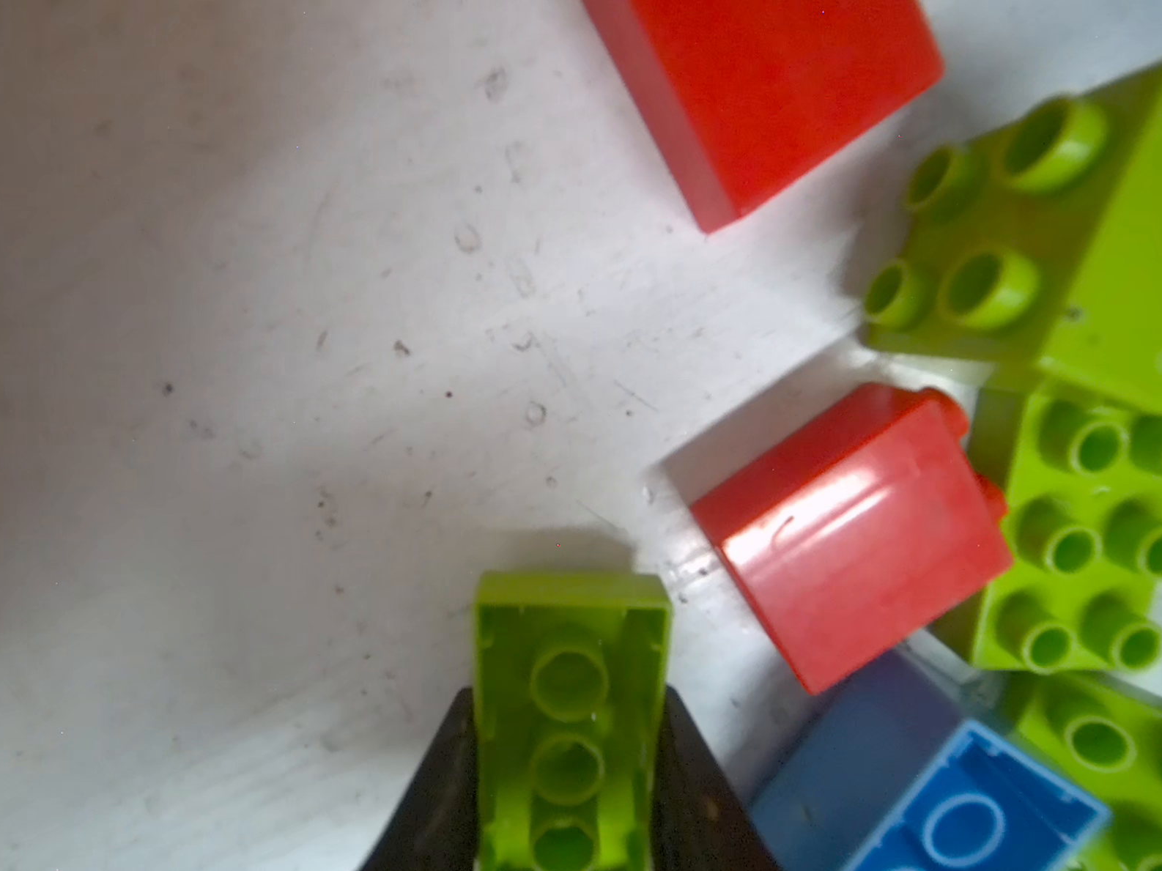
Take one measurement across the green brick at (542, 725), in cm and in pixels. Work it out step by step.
True size ≈ 3.0 cm
Edge pixels: (477, 725), (659, 725)
Apparent size = 659 - 477 = 182 px
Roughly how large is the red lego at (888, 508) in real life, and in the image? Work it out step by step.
True size ≈ 3.8 cm
Edge pixels: (748, 601), (966, 457)
Apparent size = sqrt((966 - 748)^2 + (601 - 457)^2) = 261 px
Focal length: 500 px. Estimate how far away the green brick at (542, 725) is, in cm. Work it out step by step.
Distance = focal length * true size / apparent size = 500 * 3.0 / 182 = 8.2 cm
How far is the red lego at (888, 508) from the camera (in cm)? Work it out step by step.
Distance = focal length * true size / apparent size = 500 * 3.8 / 261 = 7.3 cm
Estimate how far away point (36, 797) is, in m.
0.097
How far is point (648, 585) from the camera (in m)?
0.084
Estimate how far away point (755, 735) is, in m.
0.101
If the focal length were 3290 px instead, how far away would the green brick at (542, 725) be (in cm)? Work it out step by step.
Distance = focal length * true size / apparent size = 3290 * 3.0 / 182 = 54.2 cm
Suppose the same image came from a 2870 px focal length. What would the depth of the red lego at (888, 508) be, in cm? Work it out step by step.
Distance = focal length * true size / apparent size = 2870 * 3.8 / 261 = 41.8 cm
